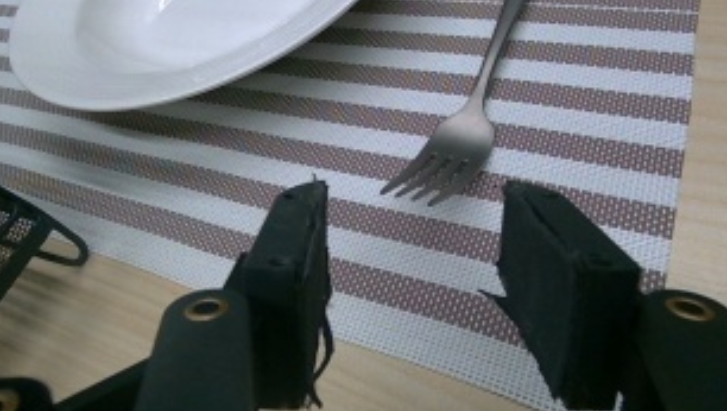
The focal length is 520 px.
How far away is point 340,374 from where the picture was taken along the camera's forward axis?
158 mm

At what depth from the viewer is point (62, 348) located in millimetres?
189

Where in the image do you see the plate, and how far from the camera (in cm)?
(81, 34), 25.8 cm

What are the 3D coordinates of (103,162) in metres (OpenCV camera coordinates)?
(-0.119, -0.020, 0.237)

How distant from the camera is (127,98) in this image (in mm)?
200

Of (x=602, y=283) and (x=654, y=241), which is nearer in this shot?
(x=602, y=283)

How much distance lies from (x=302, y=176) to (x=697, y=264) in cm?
13.5

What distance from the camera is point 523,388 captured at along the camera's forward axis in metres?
0.14

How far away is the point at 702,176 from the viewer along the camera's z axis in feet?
0.53

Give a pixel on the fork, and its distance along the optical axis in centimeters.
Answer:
(478, 105), 19.4 centimeters

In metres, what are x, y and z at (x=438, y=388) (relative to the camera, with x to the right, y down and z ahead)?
(0.021, 0.052, 0.148)

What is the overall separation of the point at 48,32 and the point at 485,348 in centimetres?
25.4

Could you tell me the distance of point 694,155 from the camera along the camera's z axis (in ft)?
0.54

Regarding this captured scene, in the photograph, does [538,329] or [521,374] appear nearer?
[538,329]

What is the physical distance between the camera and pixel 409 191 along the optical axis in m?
0.18

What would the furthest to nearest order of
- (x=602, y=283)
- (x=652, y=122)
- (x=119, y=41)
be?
1. (x=119, y=41)
2. (x=652, y=122)
3. (x=602, y=283)

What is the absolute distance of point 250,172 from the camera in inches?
8.30

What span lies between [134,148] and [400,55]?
128mm

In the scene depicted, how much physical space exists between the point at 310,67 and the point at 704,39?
160 millimetres
